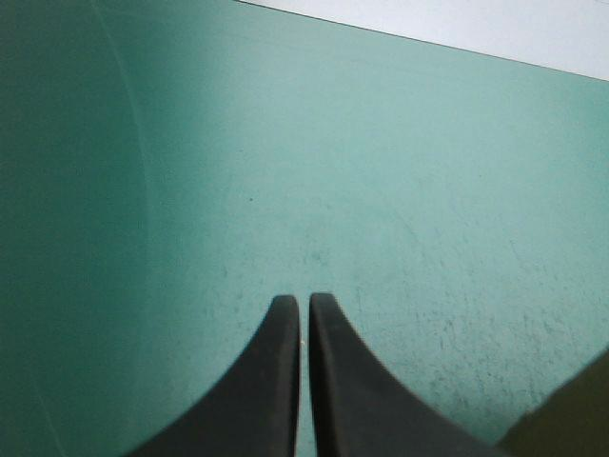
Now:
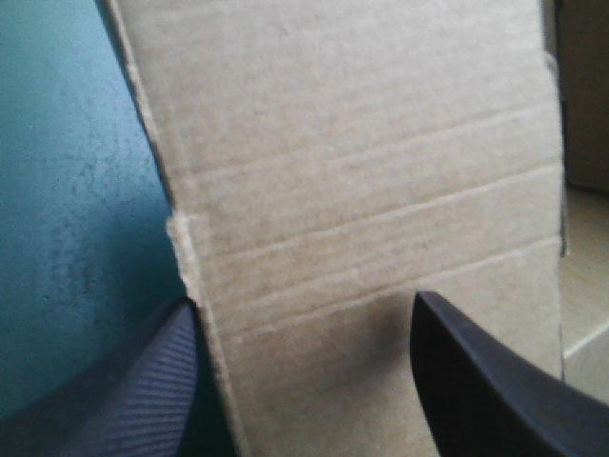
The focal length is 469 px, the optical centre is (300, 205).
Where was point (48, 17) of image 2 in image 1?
[403, 193]
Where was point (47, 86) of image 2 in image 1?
[410, 250]
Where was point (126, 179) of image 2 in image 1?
[480, 338]
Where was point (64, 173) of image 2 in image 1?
[433, 329]
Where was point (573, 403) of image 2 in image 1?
on the gripper
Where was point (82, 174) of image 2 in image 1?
[446, 331]
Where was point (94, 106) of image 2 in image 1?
[445, 268]
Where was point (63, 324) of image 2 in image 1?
out of view
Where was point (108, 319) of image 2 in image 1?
out of view
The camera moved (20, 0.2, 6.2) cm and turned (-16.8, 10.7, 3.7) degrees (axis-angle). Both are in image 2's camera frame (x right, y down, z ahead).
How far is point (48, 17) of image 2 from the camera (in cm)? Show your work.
Match in image 1: (403, 193)
Lens distortion: small
Corrected for the turn = (403, 193) rotated by (16.8, -10.7, -3.7) degrees = (311, 48)
Parallax in x = 311 - 48 = 263 px
Pixels from centre = 311 - 300 = 11 px
Depth = (focal length · move right - pixels from centre · move ahead) / parallax = (469 · 20 - 11 · 6.2) / 263 = (9380 - 68.2) / 263 = 9311.8 / 263 = 35.4 cm
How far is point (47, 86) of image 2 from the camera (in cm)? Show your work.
Match in image 1: (410, 250)
Lens distortion: small
Corrected for the turn = (410, 250) rotated by (16.8, -10.7, -3.7) degrees = (319, 107)
Parallax in x = 319 - 47 = 272 px
Pixels from centre = 319 - 300 = 19 px
Depth = (focal length · move right - pixels from centre · move ahead) / parallax = (469 · 20 - 19 · 6.2) / 272 = (9380 - 117.8) / 272 = 9262.2 / 272 = 34.1 cm
